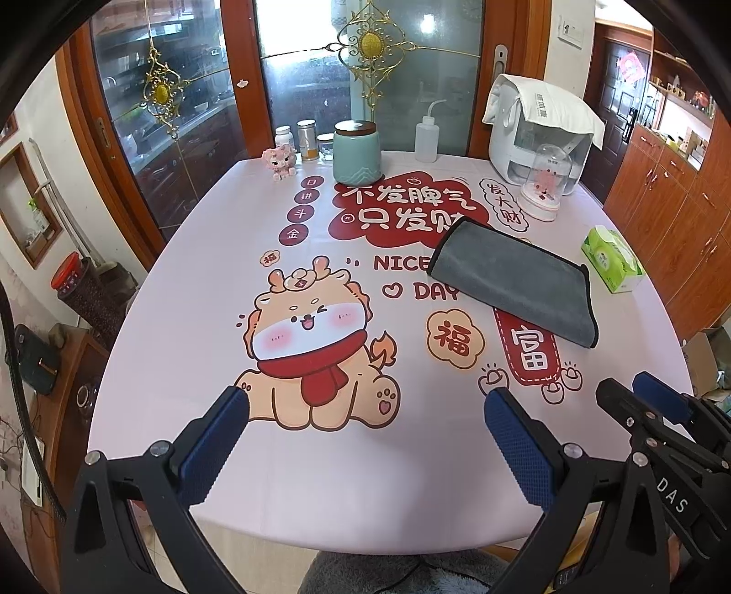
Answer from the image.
1. How far off is the white appliance seen at x=525, y=136 from the grey towel seen at x=511, y=278 (cm)? A rough figure will do. Say it as you would aloud.
forty-one centimetres
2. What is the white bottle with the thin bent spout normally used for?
It is normally used for dispensing liquid through its spout when squeezed.
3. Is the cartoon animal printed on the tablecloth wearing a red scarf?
Yes, it is.
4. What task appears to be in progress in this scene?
A gripper appears to be about to handle or fold the grey cloth on the table.
